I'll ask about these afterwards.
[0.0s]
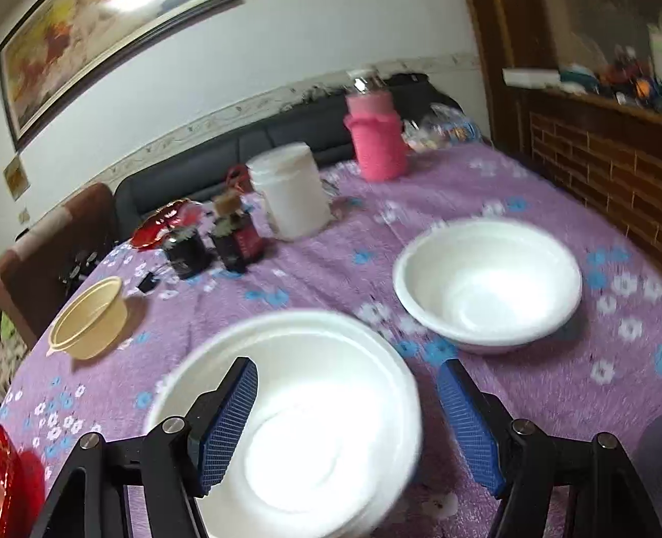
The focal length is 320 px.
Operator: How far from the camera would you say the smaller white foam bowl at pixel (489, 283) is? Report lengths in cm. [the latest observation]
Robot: Roughly 23.7 cm
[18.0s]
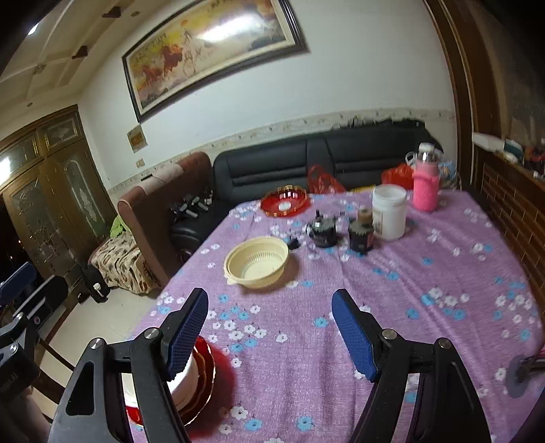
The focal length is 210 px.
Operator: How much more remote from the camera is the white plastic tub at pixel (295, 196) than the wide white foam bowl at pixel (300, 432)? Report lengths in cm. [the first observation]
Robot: Roughly 19.3 cm
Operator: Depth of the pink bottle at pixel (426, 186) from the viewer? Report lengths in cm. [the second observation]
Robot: Roughly 43.6 cm
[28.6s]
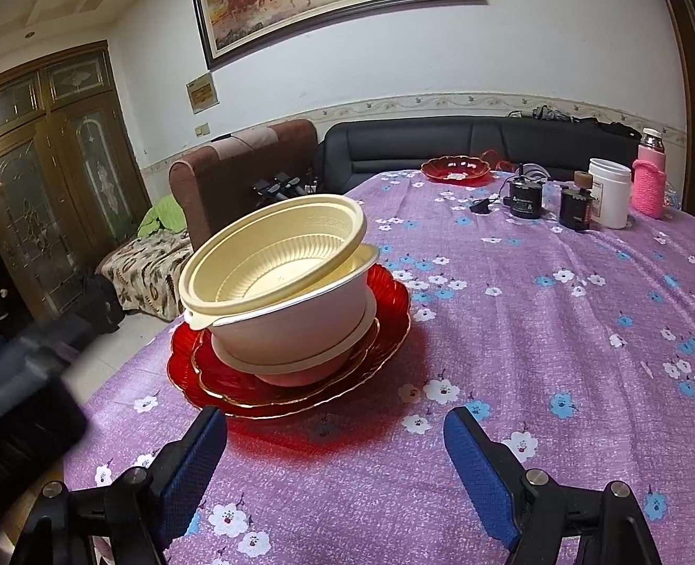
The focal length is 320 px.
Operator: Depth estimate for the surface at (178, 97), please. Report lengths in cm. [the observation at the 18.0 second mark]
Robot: Roughly 158.5 cm
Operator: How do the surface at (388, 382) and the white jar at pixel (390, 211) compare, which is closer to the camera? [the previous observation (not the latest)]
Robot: The surface at (388, 382)
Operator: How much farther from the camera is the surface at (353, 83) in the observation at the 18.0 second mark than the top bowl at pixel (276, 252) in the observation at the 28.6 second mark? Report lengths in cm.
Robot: 91.2 cm
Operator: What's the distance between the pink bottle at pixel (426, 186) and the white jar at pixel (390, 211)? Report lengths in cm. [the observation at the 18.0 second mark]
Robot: Roughly 18.1 cm
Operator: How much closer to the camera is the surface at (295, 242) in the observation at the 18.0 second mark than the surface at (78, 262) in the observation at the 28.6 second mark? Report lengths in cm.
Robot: 168.4 cm
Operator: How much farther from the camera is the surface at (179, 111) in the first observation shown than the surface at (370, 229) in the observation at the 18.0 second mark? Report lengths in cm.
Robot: 102.1 cm
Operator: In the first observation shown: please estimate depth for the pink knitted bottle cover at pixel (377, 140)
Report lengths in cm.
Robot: Roughly 44.8 cm
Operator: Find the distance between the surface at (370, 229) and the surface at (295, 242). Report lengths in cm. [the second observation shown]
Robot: Roughly 18.8 cm
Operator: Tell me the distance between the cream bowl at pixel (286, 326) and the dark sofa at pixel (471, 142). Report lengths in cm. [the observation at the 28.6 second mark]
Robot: Roughly 154.0 cm
